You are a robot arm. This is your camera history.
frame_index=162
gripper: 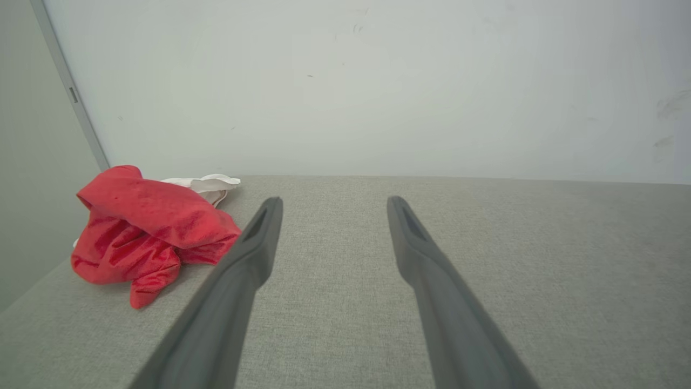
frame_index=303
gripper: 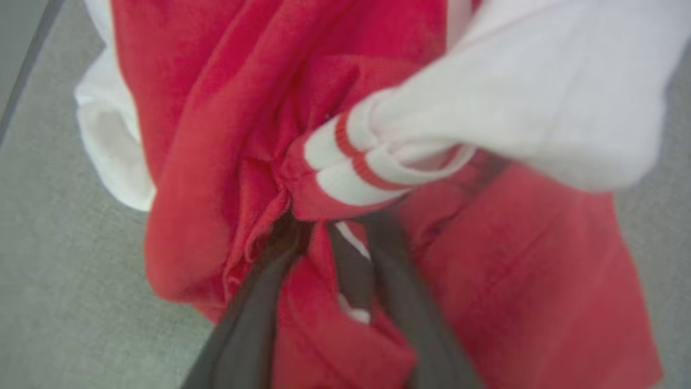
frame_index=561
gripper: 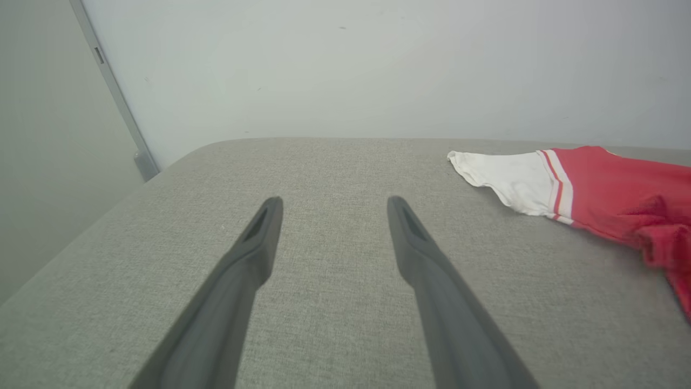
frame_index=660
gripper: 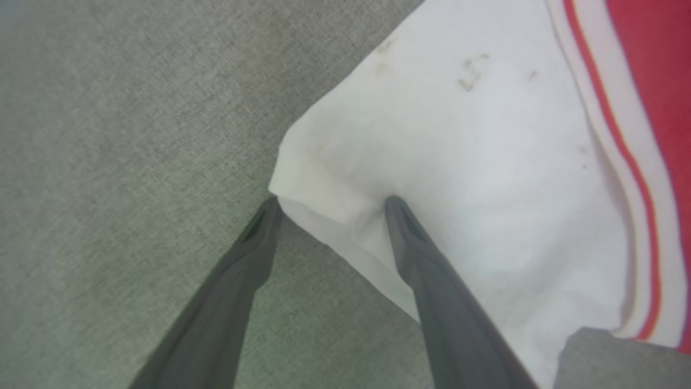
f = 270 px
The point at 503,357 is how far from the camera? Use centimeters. 5.2 centimeters
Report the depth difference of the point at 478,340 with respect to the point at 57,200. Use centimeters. -3.5 centimeters
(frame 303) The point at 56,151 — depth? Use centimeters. 10.3 centimeters
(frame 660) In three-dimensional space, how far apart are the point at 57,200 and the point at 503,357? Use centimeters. 14.4 centimeters
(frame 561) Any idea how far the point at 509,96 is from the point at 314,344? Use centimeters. 60.8 centimeters
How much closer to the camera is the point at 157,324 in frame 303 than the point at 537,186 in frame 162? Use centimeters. 31.3 centimeters
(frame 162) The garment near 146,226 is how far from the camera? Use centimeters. 24.1 centimeters
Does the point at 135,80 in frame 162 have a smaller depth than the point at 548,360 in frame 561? no
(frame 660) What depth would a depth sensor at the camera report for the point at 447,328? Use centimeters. 6.2 centimeters
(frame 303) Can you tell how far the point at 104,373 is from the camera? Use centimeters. 11.2 centimeters
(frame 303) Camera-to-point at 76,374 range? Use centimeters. 11.4 centimeters
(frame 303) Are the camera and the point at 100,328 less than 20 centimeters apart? yes
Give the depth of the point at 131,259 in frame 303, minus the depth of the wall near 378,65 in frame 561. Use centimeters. -45.3 centimeters
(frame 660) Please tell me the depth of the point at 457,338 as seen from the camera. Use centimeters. 5.9 centimeters
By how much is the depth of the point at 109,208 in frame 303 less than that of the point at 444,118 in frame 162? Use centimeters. 50.4 centimeters
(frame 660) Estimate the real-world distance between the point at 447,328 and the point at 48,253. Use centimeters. 13.9 centimeters
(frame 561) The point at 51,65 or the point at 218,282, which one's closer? the point at 218,282
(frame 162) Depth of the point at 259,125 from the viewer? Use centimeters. 65.2 centimeters
